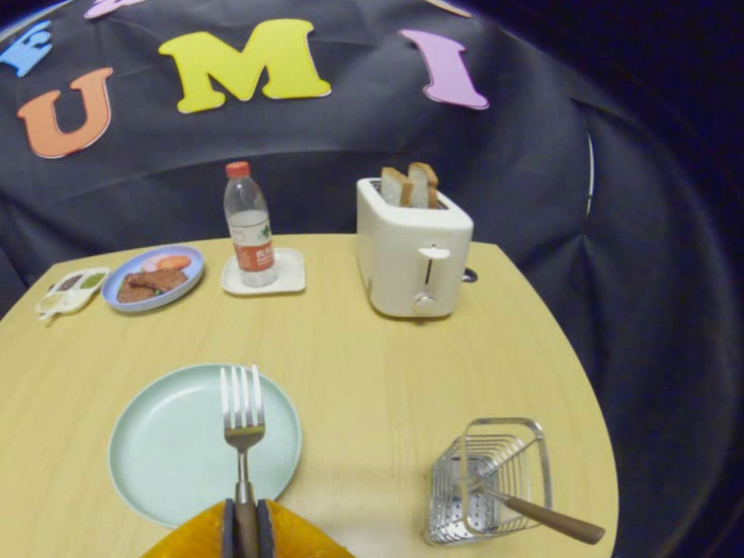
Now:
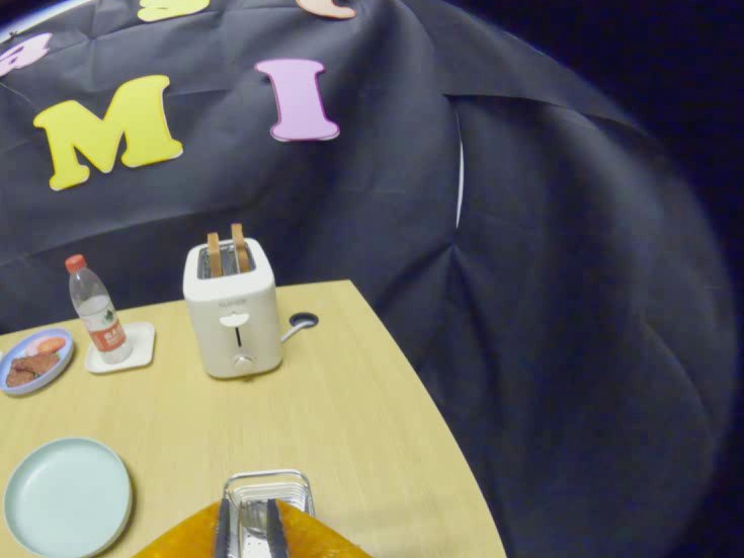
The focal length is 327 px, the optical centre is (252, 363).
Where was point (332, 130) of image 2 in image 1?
[482, 102]
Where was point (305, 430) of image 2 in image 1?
[482, 385]
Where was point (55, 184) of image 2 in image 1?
[184, 107]
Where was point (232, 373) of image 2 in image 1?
[407, 312]
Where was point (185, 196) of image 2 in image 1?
[332, 134]
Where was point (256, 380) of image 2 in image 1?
[428, 324]
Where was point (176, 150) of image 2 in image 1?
[324, 89]
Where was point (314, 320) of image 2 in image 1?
[473, 276]
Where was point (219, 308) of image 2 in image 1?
[422, 237]
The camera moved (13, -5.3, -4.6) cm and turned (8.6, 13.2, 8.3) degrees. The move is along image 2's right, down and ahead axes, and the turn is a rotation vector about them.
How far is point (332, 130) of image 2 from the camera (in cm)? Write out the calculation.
In image 1: (482, 102)
Lens distortion: too large to triangulate
Depth by eye ≈ 55.1 cm
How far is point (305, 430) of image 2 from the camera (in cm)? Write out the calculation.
In image 1: (482, 385)
Lens distortion: too large to triangulate
Depth by eye ≈ 41.1 cm
